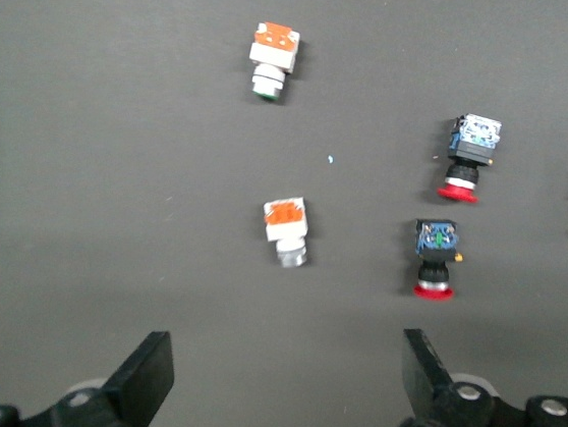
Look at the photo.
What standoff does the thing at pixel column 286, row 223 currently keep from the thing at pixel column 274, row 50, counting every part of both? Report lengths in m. 0.092 metres
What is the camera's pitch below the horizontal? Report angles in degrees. 78 degrees
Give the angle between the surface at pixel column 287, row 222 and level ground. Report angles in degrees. 6 degrees
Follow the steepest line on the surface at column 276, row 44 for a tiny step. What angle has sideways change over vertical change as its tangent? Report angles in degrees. 89 degrees
